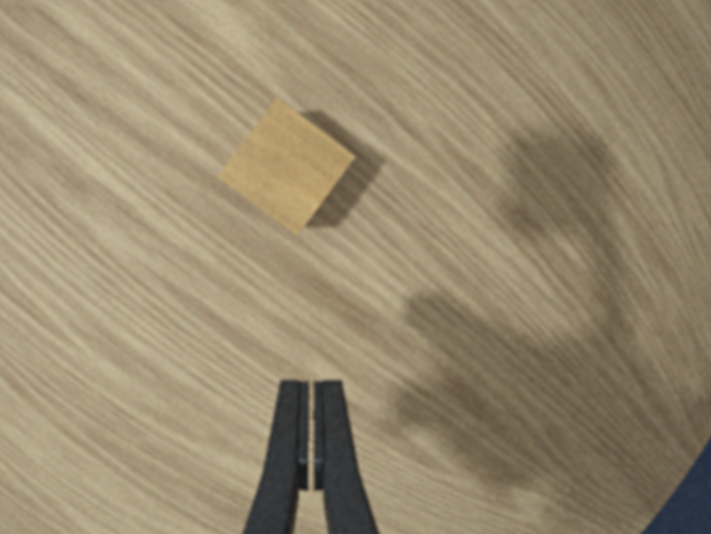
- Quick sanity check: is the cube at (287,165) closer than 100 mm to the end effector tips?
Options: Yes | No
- Yes
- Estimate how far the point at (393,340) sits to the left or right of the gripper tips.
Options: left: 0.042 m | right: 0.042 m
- right: 0.042 m
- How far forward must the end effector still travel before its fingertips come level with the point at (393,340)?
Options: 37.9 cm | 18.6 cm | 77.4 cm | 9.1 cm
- 9.1 cm
